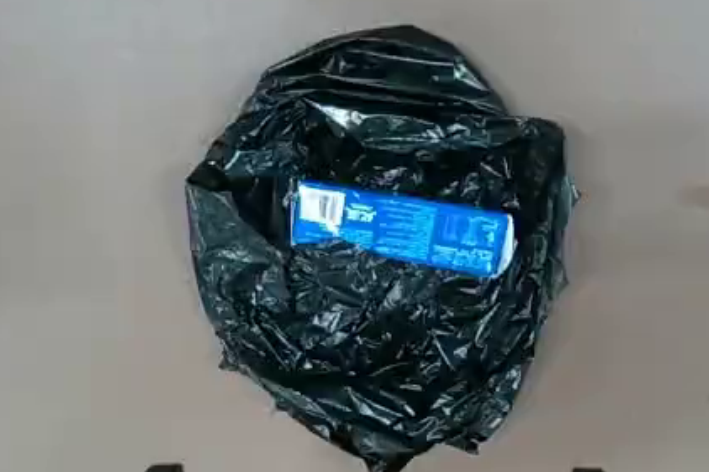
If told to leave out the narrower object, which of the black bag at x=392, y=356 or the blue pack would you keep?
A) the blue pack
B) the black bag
B
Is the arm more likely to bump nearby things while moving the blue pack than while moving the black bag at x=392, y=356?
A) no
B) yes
A
